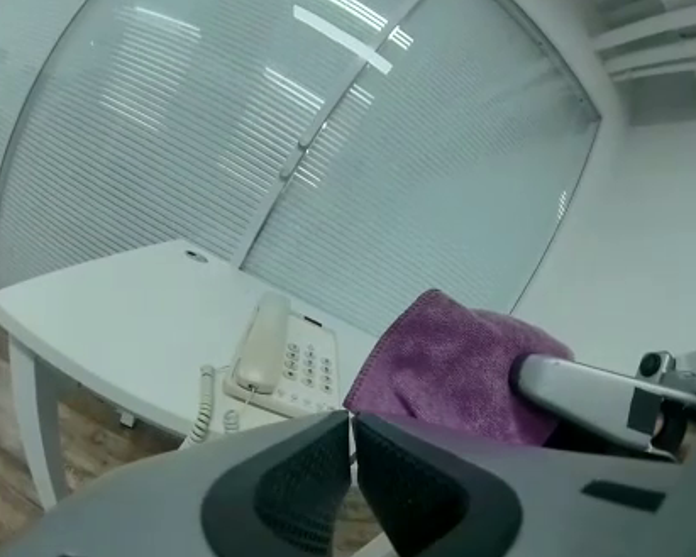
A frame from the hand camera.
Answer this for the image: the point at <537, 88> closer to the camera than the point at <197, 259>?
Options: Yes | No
No
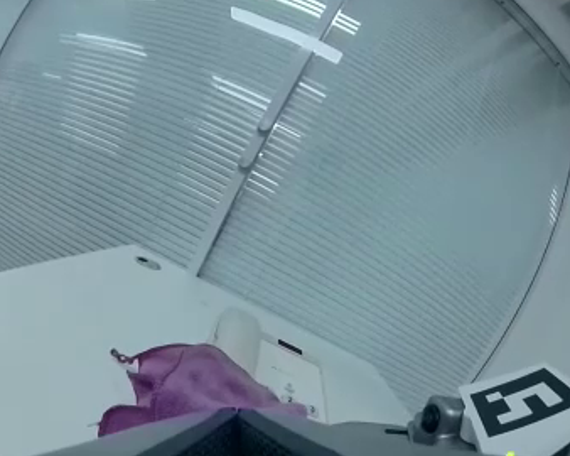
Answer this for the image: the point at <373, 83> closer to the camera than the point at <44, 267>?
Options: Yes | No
No
